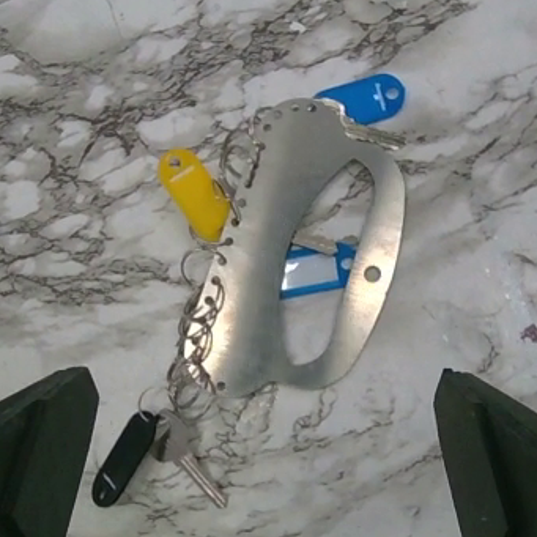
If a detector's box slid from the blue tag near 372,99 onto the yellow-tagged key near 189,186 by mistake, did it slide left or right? left
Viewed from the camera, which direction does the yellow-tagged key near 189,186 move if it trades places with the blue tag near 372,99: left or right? right
